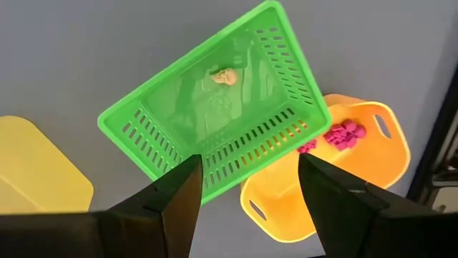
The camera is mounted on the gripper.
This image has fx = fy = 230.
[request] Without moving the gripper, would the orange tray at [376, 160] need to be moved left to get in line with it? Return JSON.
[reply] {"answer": true}
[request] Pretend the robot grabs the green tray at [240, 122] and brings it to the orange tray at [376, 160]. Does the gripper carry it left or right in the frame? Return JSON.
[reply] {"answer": "right"}
